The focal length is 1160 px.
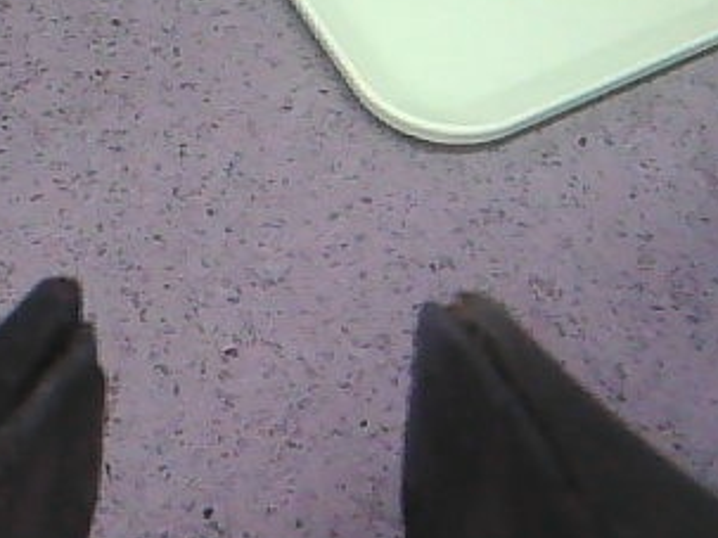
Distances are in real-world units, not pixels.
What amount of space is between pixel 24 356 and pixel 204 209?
0.771 feet

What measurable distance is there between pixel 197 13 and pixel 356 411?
0.142 meters

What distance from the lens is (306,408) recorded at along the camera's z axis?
1.002ft

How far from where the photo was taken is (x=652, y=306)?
32.7cm

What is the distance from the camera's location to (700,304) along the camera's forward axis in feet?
1.079

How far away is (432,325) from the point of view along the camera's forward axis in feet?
0.385

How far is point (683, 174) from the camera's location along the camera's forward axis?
0.350 metres

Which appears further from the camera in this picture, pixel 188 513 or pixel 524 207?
pixel 524 207

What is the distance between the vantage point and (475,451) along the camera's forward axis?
105 mm

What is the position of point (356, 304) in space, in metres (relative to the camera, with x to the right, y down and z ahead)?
(-0.001, 0.009, 0.320)

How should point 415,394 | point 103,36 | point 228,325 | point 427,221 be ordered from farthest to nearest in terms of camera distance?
point 103,36
point 427,221
point 228,325
point 415,394

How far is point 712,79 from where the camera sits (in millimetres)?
368

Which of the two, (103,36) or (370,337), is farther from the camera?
(103,36)

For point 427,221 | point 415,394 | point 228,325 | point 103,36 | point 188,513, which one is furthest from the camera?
point 103,36

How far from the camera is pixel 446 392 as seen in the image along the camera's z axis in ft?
0.370

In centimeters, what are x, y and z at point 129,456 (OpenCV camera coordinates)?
(-5.7, 4.6, 29.5)

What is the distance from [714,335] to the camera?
1.064ft

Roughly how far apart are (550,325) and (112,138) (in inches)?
5.37

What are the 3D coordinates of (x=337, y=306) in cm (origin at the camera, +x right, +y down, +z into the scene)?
(-0.6, 1.0, 32.0)

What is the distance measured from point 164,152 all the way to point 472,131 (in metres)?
0.091

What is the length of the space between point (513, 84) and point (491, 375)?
267 millimetres

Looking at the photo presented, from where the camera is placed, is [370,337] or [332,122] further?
[332,122]

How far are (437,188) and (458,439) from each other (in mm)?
234
